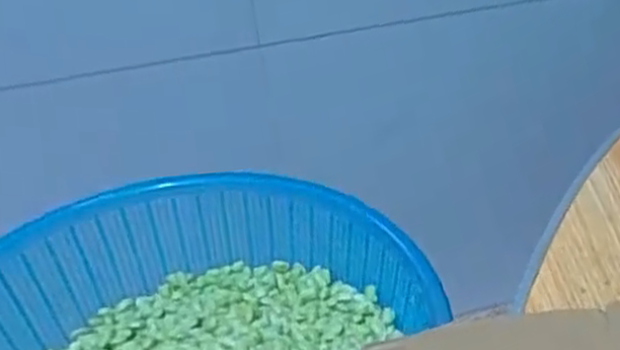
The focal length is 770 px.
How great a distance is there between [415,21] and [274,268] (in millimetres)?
343

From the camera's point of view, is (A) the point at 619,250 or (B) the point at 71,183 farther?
(B) the point at 71,183

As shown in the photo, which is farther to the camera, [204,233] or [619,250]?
[204,233]

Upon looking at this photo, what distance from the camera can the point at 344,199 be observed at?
66.8 centimetres

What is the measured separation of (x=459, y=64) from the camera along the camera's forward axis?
0.972 meters

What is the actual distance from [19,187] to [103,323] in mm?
254

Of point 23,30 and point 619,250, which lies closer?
point 619,250

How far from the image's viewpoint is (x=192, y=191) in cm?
69.0

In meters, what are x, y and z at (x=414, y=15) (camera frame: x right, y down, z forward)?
(0.118, -0.180, 0.856)

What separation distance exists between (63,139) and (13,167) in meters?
0.067

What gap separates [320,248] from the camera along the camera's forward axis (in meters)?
0.703

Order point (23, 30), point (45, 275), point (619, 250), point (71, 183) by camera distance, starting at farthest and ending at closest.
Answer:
point (71, 183), point (45, 275), point (23, 30), point (619, 250)

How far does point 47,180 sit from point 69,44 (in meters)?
0.354

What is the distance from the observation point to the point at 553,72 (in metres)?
1.065

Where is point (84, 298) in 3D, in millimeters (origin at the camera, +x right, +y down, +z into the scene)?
(-193, 107, 701)

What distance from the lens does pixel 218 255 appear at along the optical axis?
0.723m

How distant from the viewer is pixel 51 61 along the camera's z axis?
2.023 ft

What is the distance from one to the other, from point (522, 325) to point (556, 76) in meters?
0.799

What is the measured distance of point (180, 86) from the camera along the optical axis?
0.889 meters

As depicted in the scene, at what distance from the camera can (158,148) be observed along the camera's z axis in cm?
97.4

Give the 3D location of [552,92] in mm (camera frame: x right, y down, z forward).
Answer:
(360, -122, 1104)

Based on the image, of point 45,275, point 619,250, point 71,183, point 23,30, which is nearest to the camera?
point 619,250

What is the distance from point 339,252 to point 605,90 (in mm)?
642
